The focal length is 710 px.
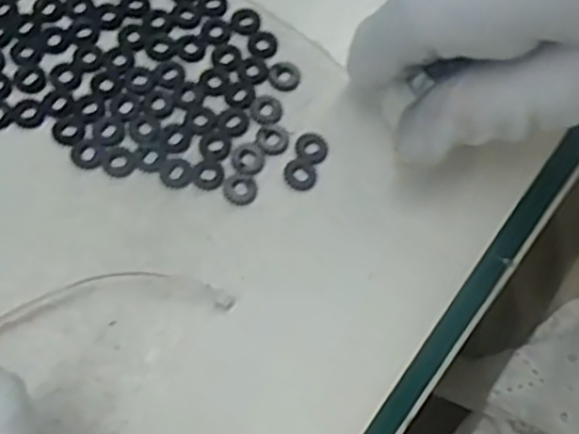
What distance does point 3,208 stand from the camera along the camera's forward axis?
0.714 feet

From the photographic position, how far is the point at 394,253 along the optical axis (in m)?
0.221

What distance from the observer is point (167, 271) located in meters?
0.212

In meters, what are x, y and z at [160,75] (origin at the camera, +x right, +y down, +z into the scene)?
(-0.043, -0.047, 0.237)

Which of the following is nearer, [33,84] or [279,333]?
[279,333]

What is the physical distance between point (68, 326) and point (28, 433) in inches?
1.98

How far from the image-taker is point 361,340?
21.4cm

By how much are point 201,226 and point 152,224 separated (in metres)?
0.015

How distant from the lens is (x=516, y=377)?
1.086ft

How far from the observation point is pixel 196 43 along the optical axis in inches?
9.58

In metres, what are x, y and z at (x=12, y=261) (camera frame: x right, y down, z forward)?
(-0.083, 0.013, 0.212)

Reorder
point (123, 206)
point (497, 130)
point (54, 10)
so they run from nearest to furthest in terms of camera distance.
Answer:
point (497, 130) → point (123, 206) → point (54, 10)

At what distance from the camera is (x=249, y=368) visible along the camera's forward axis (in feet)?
0.671

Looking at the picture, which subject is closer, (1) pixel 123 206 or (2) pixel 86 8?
(1) pixel 123 206

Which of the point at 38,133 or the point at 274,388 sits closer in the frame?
the point at 274,388

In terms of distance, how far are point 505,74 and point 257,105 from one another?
8.2 centimetres

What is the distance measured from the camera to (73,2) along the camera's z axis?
245mm

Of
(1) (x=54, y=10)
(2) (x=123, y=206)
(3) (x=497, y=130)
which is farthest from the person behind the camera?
(1) (x=54, y=10)

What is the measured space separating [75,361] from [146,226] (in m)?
0.046

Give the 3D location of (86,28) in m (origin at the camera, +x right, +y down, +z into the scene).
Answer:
(-0.069, -0.064, 0.241)

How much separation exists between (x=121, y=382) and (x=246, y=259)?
0.051m

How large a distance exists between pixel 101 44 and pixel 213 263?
0.087 meters

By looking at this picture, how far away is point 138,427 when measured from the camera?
195 mm
